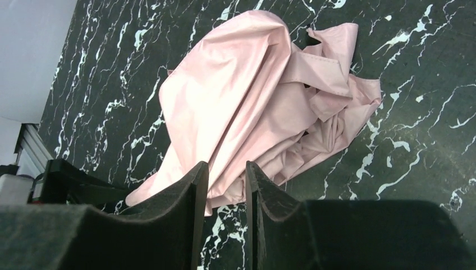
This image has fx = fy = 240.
am I lined up on the pink fabric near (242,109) to within 1 centimeter
1) Yes
2) No
Answer: 2
If we only count the gripper's forward direction, how far is the pink fabric from the fingertips?
1) 4 centimeters
2) 7 centimeters
Answer: 2
